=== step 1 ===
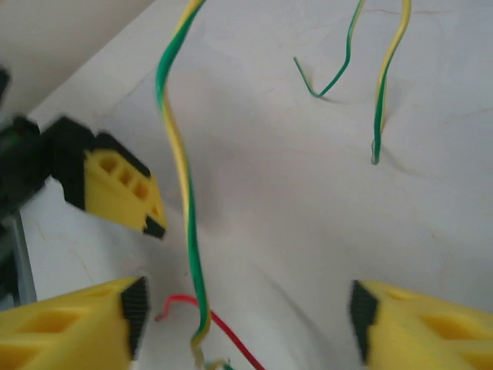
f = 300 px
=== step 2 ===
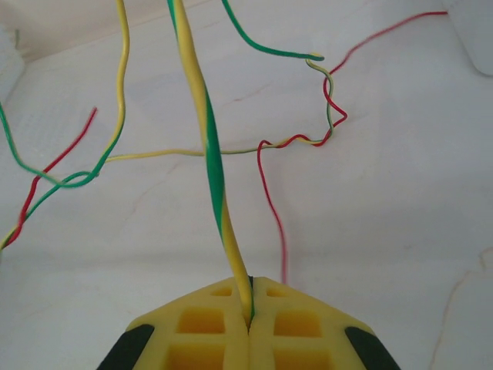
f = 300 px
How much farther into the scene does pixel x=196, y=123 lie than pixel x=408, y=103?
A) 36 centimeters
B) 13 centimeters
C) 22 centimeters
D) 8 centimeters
D) 8 centimeters
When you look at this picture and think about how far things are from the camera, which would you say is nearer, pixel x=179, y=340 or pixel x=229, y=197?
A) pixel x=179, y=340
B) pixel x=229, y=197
A) pixel x=179, y=340
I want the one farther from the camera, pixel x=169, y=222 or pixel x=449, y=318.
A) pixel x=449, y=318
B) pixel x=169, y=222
B) pixel x=169, y=222
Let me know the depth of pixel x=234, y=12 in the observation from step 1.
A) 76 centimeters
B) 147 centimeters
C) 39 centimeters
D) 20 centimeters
C) 39 centimeters
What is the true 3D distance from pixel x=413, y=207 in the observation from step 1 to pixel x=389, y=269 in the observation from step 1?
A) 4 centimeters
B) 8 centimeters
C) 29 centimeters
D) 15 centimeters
A) 4 centimeters
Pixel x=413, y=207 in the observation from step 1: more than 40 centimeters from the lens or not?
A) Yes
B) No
B) No
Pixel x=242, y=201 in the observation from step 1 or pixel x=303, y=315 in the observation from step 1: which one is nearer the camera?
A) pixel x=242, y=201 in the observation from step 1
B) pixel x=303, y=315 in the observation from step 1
B) pixel x=303, y=315 in the observation from step 1
